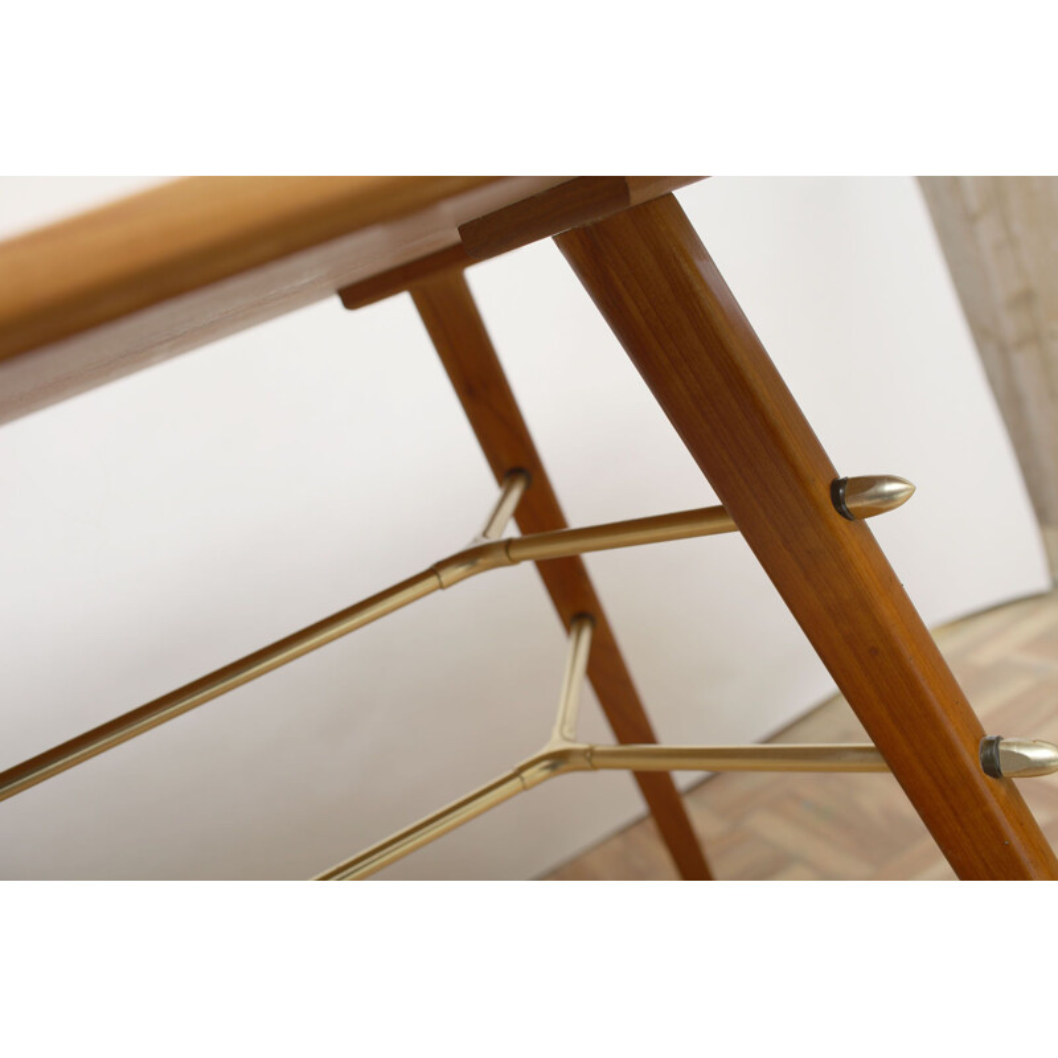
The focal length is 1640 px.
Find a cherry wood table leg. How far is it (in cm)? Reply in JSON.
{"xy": [548, 515], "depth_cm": 129.1}
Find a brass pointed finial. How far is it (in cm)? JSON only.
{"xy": [869, 495], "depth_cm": 81.1}
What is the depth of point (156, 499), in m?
1.49
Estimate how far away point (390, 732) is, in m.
1.64
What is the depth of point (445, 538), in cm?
165.9
